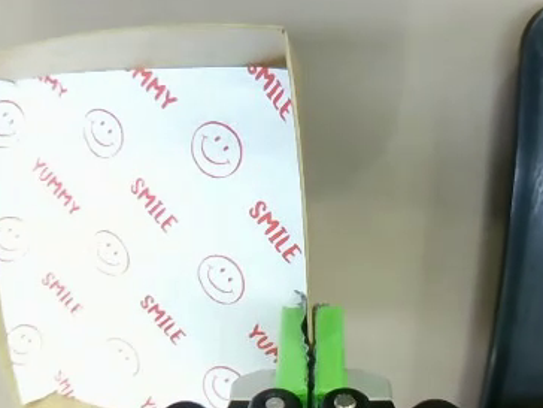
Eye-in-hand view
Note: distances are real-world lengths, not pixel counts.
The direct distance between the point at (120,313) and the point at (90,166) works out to 4.9cm.
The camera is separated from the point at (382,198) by 29.1cm.
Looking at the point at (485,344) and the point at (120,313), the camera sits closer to the point at (120,313).
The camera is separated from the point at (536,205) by 26.8cm.
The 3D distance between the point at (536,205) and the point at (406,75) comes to 10.0cm.
